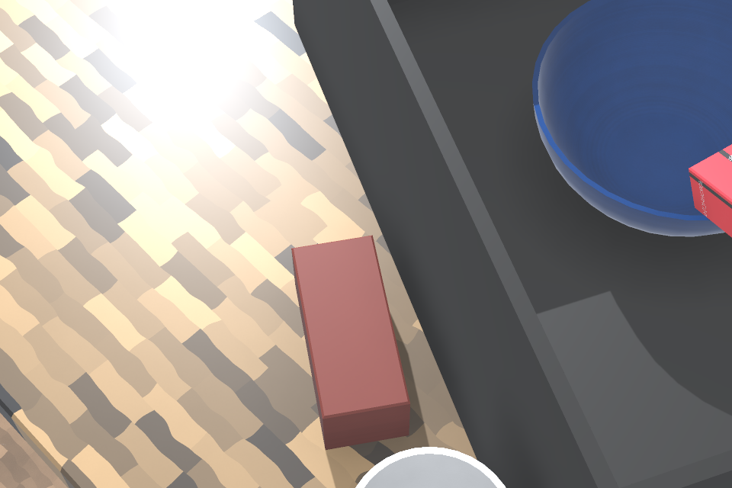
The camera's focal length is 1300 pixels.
In camera coordinates, the bowl at (637, 106) has a depth of seventy-six centimetres.
From where the picture was taken, the spot at pixel (431, 231) is about sixty centimetres away.
The vector from the spot at pixel (389, 363) to the bowl at (637, 106) has a length of twenty-three centimetres.
distance from the spot at pixel (666, 109) to the block at (351, 343) is roughly twenty-five centimetres
